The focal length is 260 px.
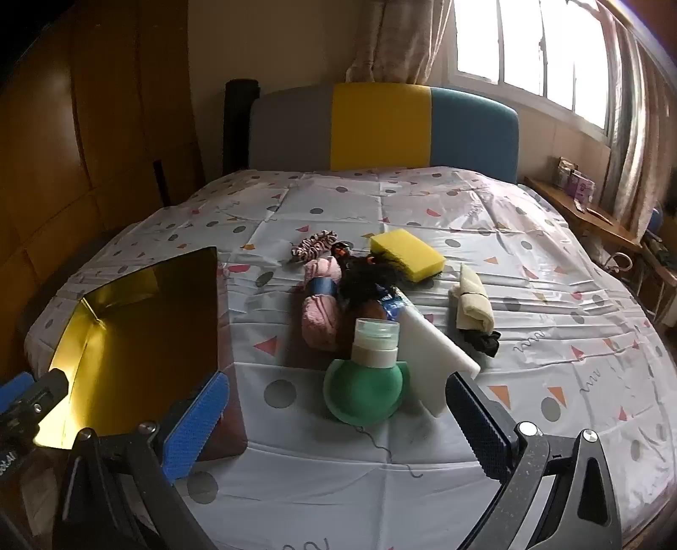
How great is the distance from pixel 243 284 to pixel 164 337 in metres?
0.14

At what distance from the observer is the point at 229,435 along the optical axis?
0.16 metres

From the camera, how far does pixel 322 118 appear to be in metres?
0.84

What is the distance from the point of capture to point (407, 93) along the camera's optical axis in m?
0.72

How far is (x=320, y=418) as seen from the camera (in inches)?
8.24

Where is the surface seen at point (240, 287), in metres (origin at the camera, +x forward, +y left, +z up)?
(0.349, 0.134, 0.011)

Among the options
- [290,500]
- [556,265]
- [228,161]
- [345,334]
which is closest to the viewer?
[290,500]

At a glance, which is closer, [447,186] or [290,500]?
[290,500]

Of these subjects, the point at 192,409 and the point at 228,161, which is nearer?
the point at 192,409

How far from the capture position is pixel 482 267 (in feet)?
1.25

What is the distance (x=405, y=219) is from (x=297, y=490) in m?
0.51

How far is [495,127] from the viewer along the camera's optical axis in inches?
27.31

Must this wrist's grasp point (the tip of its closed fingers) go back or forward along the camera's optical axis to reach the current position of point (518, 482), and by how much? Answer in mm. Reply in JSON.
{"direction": "back", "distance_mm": 89}

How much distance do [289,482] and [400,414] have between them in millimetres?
112

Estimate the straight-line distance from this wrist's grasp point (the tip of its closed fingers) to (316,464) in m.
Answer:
0.11

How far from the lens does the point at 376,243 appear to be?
382 mm

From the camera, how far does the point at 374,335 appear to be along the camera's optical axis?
0.626ft

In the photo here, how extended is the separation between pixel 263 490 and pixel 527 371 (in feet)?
0.96

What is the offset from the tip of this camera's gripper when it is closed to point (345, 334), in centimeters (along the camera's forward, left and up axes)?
(10.8, -0.7, 0.0)

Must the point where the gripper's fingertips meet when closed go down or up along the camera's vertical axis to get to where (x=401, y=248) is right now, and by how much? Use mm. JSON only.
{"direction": "up", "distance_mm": 106}

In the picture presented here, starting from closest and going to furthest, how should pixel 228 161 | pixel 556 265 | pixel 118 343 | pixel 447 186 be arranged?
1. pixel 118 343
2. pixel 556 265
3. pixel 447 186
4. pixel 228 161

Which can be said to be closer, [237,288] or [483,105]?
[237,288]

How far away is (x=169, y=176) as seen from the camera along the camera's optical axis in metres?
1.05

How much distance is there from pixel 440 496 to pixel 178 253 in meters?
0.54

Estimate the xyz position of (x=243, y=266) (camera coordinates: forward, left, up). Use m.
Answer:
(0.387, 0.146, 0.045)

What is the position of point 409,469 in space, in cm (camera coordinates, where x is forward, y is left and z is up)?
(16.9, -5.8, -13.9)

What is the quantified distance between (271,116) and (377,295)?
101.6cm
